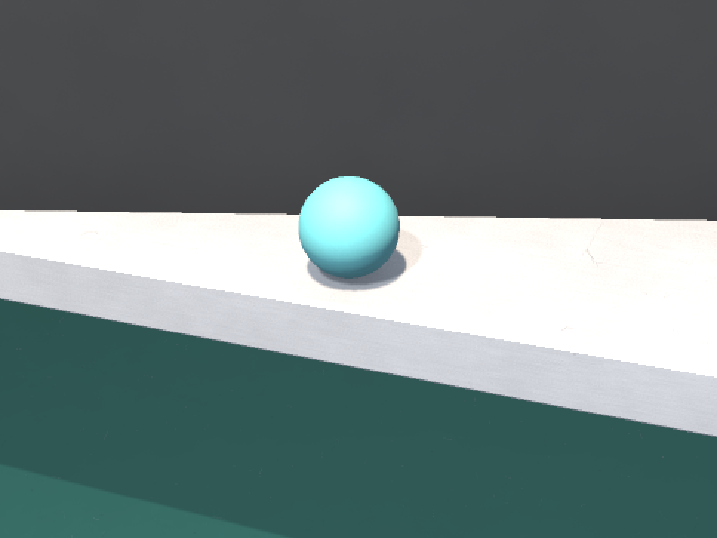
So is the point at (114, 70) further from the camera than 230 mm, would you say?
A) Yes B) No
A
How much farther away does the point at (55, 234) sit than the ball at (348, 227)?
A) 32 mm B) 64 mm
B
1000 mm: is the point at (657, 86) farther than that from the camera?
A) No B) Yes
A
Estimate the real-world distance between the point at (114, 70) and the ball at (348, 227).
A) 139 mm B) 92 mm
A
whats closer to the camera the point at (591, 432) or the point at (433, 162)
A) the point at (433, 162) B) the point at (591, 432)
A
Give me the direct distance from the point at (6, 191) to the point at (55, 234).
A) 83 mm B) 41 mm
B
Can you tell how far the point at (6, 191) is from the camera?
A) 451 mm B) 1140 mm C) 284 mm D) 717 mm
A
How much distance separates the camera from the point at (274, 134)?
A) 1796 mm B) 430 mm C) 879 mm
B
